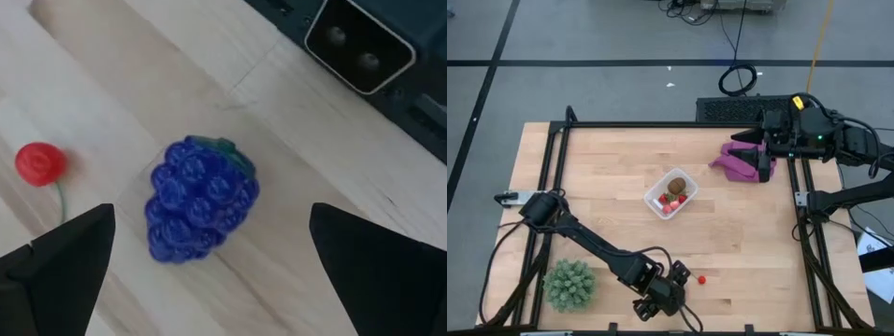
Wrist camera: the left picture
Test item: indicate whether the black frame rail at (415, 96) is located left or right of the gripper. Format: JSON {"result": "right"}
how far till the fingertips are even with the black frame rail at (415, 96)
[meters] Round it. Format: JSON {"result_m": 0.06}
